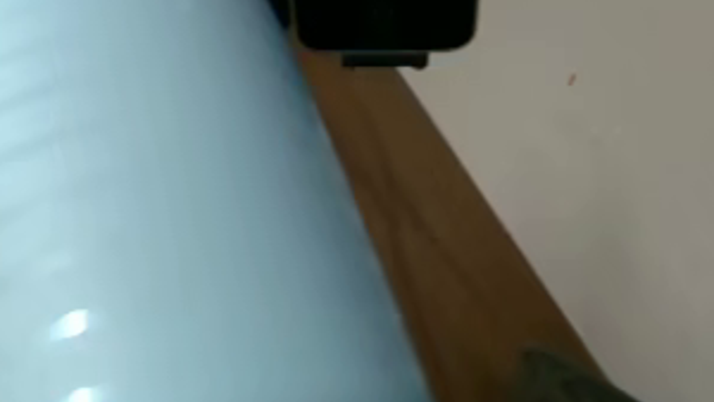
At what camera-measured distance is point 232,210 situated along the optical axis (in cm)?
8.5

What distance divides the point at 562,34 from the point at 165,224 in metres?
0.67

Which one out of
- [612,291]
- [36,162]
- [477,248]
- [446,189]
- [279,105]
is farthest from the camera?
[446,189]

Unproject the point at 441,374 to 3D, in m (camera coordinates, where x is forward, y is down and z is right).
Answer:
(0.643, 0.134, 0.061)

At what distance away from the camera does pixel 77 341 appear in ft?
0.24

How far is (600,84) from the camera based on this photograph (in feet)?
2.19

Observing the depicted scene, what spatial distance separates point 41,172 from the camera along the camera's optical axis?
80 millimetres

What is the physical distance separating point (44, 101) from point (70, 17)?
0.01m

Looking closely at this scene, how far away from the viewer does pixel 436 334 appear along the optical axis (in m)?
0.67

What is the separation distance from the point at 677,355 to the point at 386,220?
0.844 ft

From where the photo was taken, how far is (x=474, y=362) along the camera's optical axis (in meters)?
0.66

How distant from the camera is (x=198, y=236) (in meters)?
0.08

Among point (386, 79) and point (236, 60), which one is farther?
point (386, 79)

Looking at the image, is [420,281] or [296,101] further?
[420,281]

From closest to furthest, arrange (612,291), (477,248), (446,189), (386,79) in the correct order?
(612,291), (477,248), (446,189), (386,79)

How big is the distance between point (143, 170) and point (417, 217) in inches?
27.36

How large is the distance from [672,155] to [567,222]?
4.97 inches

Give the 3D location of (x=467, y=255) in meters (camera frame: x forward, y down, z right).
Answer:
(0.751, 0.048, 0.096)

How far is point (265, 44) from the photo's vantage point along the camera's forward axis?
108mm

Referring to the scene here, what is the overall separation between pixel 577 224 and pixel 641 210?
74mm

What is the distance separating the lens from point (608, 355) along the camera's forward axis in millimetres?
687

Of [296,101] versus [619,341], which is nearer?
[296,101]

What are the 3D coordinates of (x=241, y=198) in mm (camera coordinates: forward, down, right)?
(87, 0, -13)
